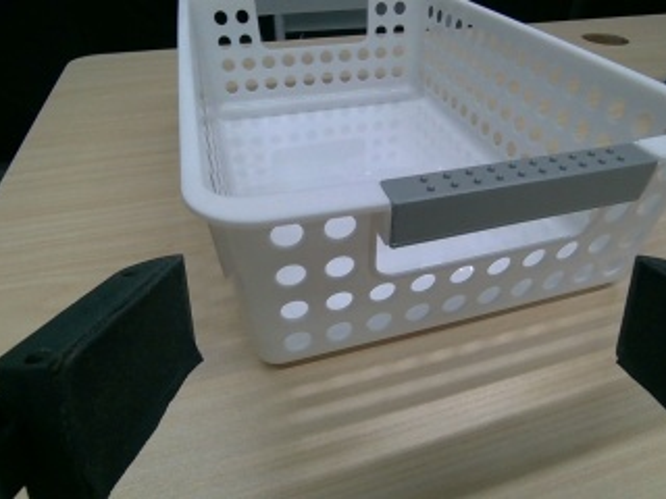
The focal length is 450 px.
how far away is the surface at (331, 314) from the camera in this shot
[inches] Approximately 5.7 in.
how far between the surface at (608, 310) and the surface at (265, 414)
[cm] I'd say 13.9 cm.
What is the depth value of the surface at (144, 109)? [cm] It's roughly 34.6 cm from the lens.
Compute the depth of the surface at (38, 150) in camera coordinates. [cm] Approximately 29.6 cm.
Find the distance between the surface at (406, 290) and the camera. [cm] Looks like 14.7 cm.
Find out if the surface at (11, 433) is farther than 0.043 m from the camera yep
